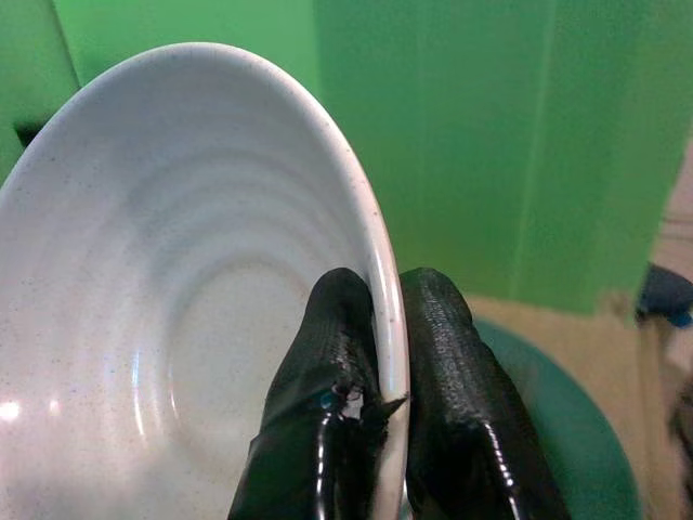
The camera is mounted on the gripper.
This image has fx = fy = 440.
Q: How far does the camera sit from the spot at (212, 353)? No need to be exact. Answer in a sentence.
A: Relative to the camera, the spot at (212, 353) sits at a depth of 0.14 m.
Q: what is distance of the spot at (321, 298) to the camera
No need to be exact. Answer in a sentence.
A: From where the picture was taken, the spot at (321, 298) is about 0.08 m away.
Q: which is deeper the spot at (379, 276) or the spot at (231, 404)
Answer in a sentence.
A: Of the spot at (379, 276) and the spot at (231, 404), the more remote from the camera is the spot at (231, 404).
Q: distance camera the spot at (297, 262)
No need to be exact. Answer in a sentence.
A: Along the camera's viewing axis, the spot at (297, 262) is 0.13 m out.
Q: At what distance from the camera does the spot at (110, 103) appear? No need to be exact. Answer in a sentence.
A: The camera depth at the spot at (110, 103) is 0.13 m.
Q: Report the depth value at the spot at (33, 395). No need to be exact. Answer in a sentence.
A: In this image, the depth of the spot at (33, 395) is roughly 0.15 m.
